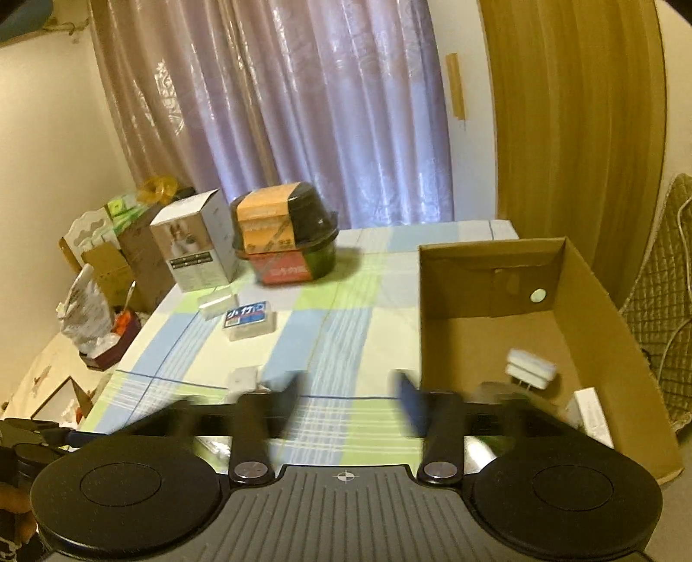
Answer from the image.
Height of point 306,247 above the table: 9 cm.
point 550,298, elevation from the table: 3 cm.
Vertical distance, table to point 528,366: 6 cm.
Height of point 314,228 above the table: 11 cm.
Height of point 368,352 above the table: 0 cm.
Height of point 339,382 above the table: 0 cm.
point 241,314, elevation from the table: 3 cm.
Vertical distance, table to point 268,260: 7 cm.
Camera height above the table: 34 cm.
